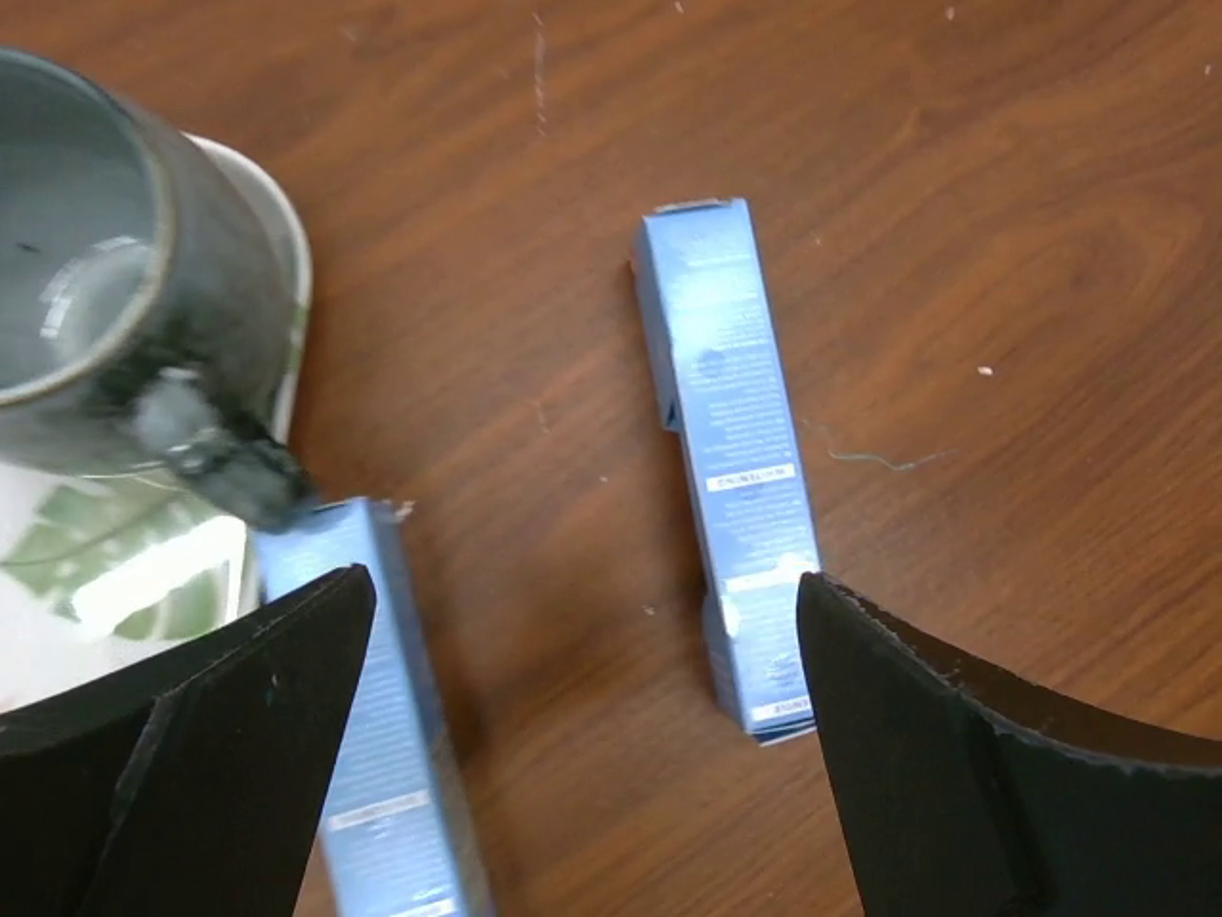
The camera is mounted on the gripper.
- Which is closest to the camera between the mug and the box @ [718, 381]?
- the mug
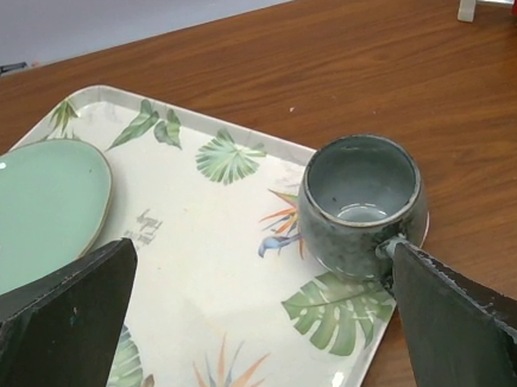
- Which is closest to the camera between the mug and the green plate?
- the mug
